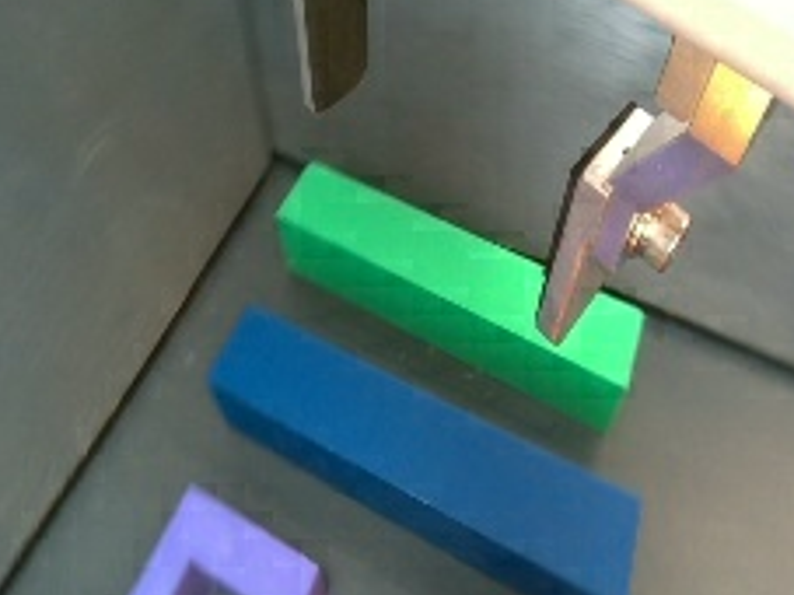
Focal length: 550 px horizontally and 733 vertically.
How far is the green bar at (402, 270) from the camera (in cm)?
28.1
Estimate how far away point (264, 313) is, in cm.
28.1
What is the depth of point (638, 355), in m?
0.306
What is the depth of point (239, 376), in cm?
26.4
